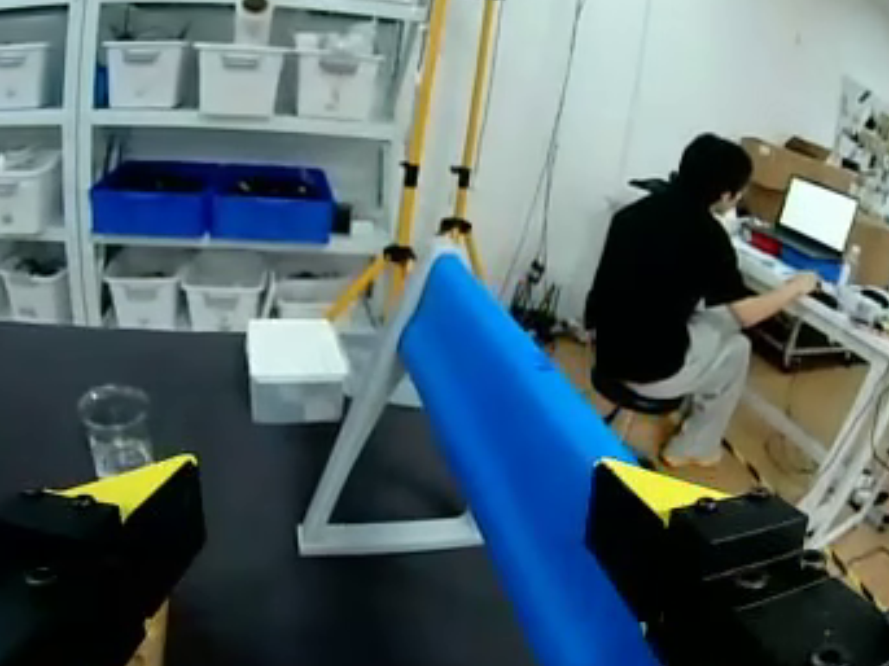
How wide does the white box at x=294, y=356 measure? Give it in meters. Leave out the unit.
0.101
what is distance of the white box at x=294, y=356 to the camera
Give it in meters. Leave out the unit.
0.586
